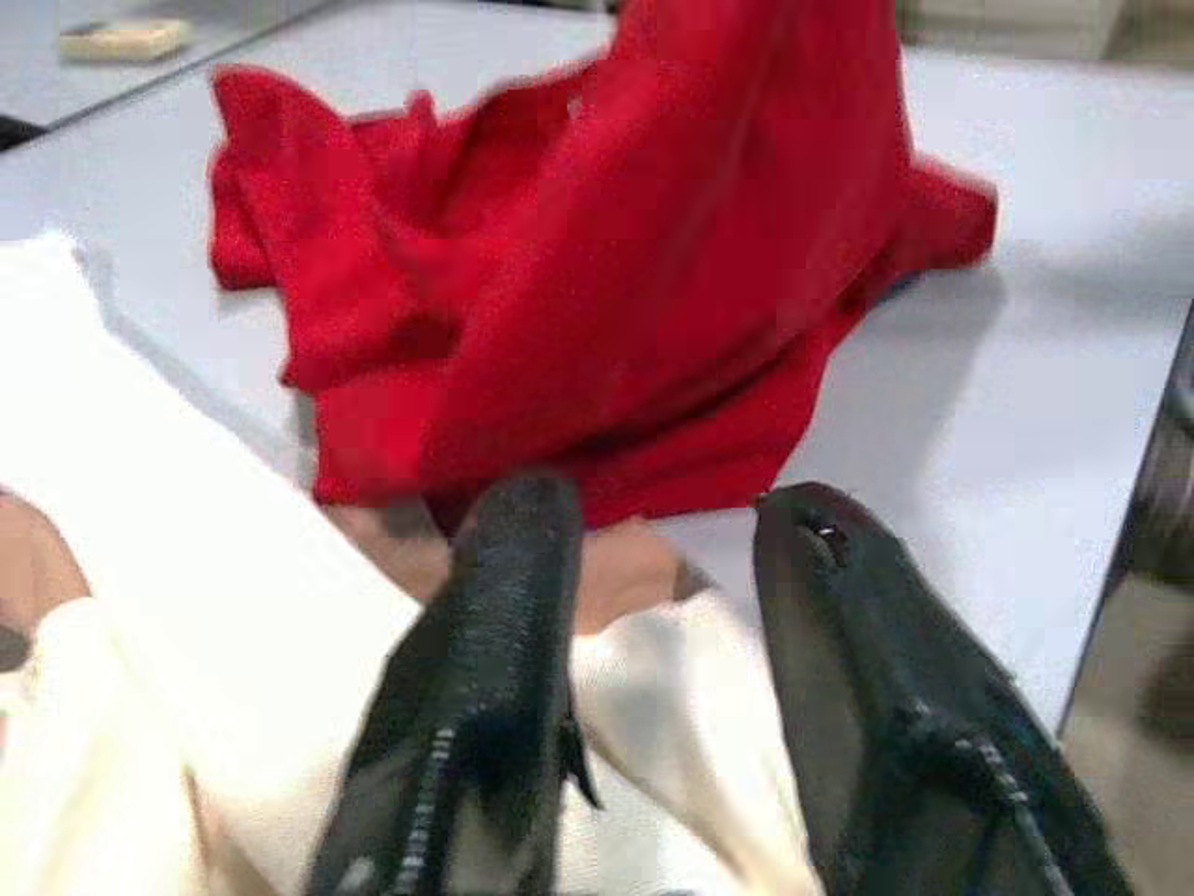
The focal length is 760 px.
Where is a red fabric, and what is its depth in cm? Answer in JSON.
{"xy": [583, 241], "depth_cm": 15.2}
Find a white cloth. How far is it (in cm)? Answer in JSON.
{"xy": [247, 630], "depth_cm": 18.6}
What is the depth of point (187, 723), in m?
0.174
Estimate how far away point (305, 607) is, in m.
0.188
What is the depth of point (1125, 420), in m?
0.251
